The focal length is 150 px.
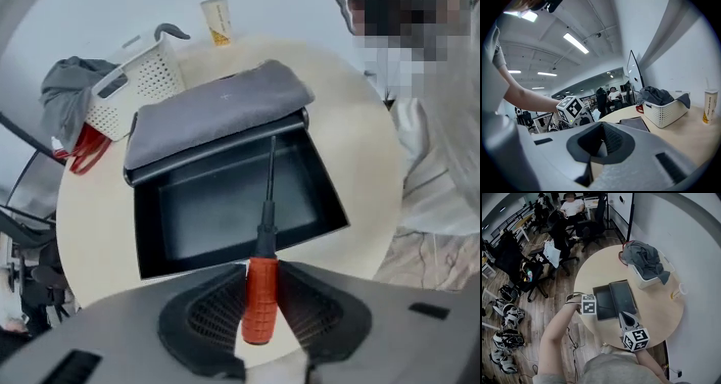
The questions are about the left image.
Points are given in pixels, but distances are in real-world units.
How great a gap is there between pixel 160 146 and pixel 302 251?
216 mm

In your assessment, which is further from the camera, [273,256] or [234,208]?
[234,208]

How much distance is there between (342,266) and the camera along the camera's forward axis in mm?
157

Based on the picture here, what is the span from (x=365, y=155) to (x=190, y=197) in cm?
28.3

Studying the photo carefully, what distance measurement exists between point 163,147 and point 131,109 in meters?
0.221

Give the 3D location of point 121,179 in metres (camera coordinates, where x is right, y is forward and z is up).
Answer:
(-0.250, 0.289, 0.025)

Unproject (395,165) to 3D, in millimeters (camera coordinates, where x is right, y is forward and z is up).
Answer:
(250, 174, 41)

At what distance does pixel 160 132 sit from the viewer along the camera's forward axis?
0.184 meters

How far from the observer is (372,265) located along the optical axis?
14.6 centimetres

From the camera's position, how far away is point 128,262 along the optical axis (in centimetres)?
22.4

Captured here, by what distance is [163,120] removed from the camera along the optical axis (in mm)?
193

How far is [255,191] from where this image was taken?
0.683 ft

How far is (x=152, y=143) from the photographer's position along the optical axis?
7.02 inches

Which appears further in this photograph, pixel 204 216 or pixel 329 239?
pixel 204 216

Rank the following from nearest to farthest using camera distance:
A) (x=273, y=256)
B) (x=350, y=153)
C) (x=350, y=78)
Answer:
1. (x=273, y=256)
2. (x=350, y=153)
3. (x=350, y=78)

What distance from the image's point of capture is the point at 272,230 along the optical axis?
11.9 cm

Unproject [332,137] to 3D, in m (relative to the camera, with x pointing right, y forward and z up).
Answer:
(0.150, 0.216, 0.090)

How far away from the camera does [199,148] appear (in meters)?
0.177

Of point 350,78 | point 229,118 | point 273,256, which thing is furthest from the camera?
point 350,78

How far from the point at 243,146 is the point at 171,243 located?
0.169 meters

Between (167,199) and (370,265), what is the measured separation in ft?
0.997

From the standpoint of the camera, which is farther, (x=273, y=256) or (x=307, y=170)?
(x=307, y=170)
